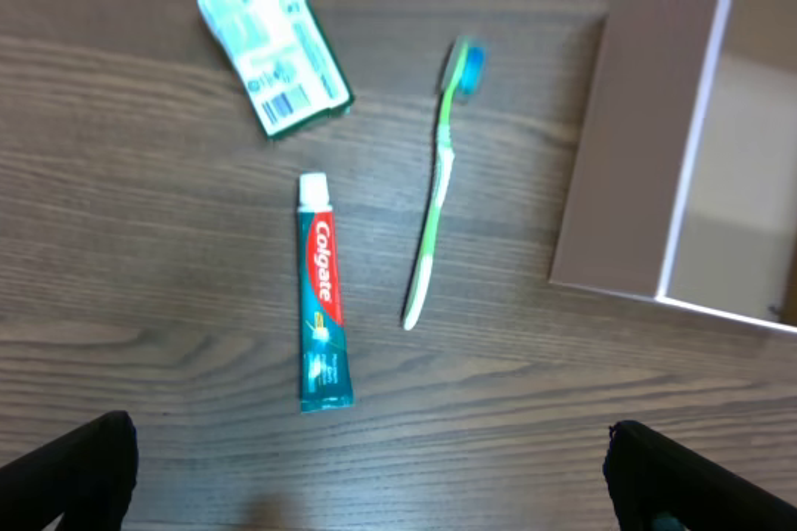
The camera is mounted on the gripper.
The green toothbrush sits 9.1in from the gripper's fingertips.
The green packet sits 9.3in from the gripper's fingertips.
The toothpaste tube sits 7.7in from the gripper's fingertips.
